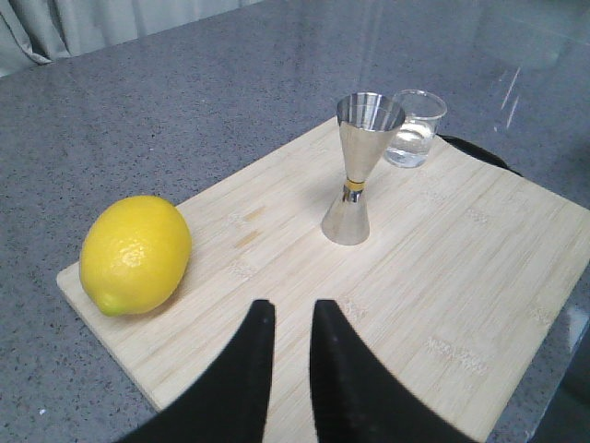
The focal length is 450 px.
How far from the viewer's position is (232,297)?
0.325 m

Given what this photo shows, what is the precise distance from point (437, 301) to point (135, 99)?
406 millimetres

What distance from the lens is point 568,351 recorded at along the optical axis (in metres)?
0.328

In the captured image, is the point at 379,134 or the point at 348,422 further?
the point at 379,134

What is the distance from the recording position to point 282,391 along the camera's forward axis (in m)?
0.279

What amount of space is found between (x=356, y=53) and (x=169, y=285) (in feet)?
1.633

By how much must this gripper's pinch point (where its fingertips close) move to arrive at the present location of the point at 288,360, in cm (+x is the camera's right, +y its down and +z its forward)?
(-0.4, 6.8, 17.7)

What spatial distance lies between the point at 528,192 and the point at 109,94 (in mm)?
470

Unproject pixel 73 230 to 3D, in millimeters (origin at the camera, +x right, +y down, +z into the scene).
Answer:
(-187, 23, 386)

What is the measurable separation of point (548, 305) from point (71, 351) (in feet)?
1.113

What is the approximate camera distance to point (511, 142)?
529 millimetres

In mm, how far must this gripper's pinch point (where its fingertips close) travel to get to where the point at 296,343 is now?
196

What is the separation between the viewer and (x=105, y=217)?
29.2 centimetres

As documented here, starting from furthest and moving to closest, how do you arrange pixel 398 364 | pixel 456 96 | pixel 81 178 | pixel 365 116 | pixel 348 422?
1. pixel 456 96
2. pixel 81 178
3. pixel 365 116
4. pixel 398 364
5. pixel 348 422

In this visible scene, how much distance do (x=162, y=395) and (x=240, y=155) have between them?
26.4 centimetres

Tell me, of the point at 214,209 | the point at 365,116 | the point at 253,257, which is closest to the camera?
the point at 365,116

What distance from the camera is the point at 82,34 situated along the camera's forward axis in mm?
592

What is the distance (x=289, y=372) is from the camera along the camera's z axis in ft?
0.945

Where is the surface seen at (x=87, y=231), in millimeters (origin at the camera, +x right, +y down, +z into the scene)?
(-176, 24, 387)

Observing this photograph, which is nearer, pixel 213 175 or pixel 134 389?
pixel 134 389

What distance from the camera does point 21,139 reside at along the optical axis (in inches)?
18.40

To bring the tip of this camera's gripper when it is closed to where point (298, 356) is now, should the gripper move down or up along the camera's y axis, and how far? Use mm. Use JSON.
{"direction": "down", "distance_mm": 67}

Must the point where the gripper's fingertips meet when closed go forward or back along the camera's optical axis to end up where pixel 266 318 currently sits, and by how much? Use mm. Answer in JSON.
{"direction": "back", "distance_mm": 17}

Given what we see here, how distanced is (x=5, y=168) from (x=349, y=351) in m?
0.454

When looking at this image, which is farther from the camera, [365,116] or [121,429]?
[365,116]

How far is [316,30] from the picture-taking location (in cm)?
71.7

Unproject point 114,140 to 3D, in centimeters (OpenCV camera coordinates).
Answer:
(-19.0, -6.5, 48.0)
